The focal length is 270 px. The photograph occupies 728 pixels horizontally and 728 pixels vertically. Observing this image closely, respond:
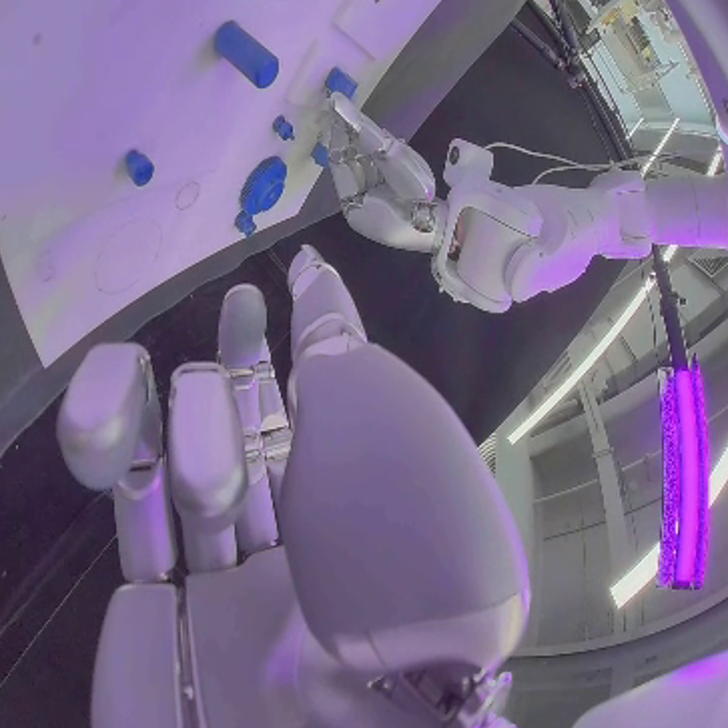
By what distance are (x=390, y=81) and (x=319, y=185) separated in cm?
17.5

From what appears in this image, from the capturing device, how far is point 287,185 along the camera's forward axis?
1.053ft

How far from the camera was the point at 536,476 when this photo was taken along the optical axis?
237.2cm

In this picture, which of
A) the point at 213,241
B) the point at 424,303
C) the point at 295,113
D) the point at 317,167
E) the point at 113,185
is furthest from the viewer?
the point at 424,303

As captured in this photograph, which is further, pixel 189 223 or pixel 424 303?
pixel 424 303

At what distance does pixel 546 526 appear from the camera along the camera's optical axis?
7.325 feet

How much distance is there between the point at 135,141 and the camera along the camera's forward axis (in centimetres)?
9.1

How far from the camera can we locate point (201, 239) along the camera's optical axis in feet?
0.774

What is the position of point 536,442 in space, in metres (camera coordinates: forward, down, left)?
(2.355, 0.585, -1.713)

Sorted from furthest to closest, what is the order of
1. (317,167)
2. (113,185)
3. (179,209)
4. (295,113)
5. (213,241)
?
(317,167) → (213,241) → (295,113) → (179,209) → (113,185)

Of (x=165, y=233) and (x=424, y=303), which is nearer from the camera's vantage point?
(x=165, y=233)

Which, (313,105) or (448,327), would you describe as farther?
(448,327)

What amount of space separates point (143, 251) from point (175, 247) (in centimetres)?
4.0

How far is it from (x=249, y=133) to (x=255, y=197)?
6.7 centimetres

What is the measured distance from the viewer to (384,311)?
1151 millimetres

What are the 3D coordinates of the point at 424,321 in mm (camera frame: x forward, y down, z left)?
(1171, -147, -263)

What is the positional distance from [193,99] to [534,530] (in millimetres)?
2992

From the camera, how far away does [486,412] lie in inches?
50.24

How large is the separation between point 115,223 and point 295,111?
18.3cm

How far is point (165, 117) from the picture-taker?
0.323 feet

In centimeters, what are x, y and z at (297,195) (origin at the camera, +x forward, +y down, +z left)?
(36.9, -20.4, 9.4)

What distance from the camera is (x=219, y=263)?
31.2cm

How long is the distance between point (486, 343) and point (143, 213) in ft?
4.117
